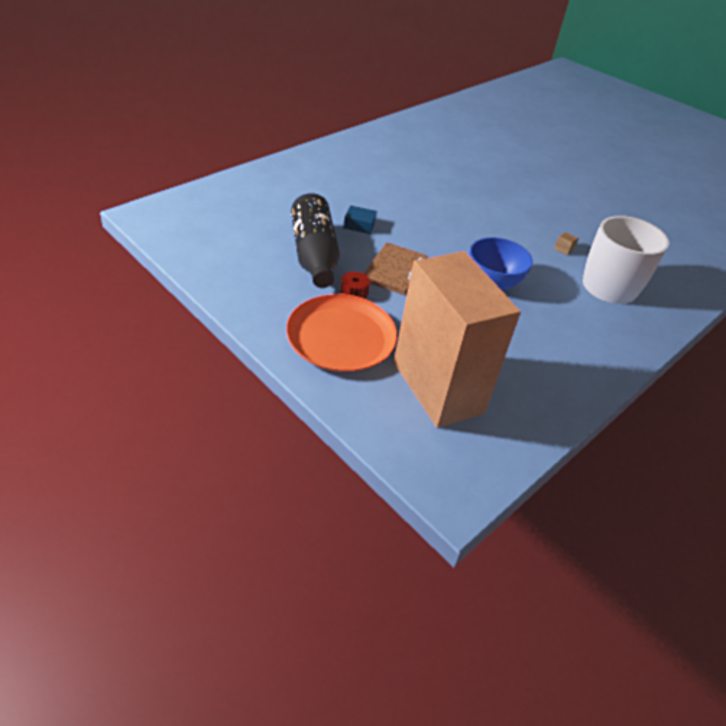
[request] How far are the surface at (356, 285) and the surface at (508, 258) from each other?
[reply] ~9.7 inches
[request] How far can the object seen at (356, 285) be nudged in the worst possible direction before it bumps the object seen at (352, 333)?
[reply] ~0.3 inches
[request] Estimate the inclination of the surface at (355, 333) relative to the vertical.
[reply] ~90°
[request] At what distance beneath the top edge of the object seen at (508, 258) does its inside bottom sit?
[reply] ~1.8 inches
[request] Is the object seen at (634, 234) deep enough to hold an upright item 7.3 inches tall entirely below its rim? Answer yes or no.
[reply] no
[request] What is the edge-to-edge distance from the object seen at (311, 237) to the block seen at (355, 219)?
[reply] ~0.9 inches
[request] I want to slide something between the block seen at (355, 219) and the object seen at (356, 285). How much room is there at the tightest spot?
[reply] ~5.1 inches
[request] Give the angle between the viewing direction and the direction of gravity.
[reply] ~45°
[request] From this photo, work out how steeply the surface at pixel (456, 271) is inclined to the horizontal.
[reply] ~0°
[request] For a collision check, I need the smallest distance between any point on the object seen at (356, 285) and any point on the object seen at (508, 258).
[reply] ~5.8 inches
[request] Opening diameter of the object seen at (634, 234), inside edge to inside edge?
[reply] ~3.4 inches
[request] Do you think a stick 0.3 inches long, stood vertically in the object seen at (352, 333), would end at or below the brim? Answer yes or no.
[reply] yes
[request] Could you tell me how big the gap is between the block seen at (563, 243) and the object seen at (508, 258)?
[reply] ~4.2 inches
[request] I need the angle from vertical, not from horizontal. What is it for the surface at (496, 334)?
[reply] ~0°
